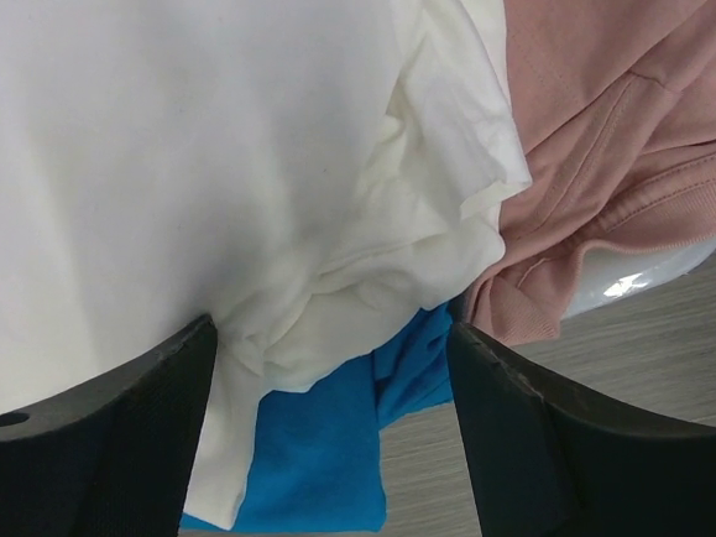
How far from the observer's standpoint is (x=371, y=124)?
0.458ft

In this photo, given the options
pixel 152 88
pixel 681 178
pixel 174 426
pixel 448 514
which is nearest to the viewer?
pixel 174 426

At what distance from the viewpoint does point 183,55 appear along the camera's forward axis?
130 millimetres

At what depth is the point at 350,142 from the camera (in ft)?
0.458

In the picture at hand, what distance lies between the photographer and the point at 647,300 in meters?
0.287

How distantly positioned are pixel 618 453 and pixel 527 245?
12.7 centimetres

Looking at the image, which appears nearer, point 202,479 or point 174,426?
point 174,426

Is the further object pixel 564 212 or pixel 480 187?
pixel 564 212

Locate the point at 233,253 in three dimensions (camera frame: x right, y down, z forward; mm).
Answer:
(-36, -4, 138)

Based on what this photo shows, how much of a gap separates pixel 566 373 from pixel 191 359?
0.245 metres

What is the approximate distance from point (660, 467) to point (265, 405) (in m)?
0.136

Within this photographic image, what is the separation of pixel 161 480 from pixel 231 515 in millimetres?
60

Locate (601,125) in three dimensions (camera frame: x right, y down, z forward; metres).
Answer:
(0.085, -0.050, 0.171)

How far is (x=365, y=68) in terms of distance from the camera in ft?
0.445

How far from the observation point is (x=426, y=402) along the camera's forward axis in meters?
0.166

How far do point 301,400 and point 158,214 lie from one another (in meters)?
0.078

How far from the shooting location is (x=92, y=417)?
0.074 meters

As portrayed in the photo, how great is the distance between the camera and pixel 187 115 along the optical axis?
0.132 metres

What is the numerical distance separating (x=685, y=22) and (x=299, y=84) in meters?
0.120

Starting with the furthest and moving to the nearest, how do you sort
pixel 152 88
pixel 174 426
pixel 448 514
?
pixel 448 514 > pixel 152 88 > pixel 174 426

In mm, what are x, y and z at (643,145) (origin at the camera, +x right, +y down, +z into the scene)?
(98, -42, 168)

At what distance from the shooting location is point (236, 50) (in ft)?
0.426

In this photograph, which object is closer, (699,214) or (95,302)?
(95,302)
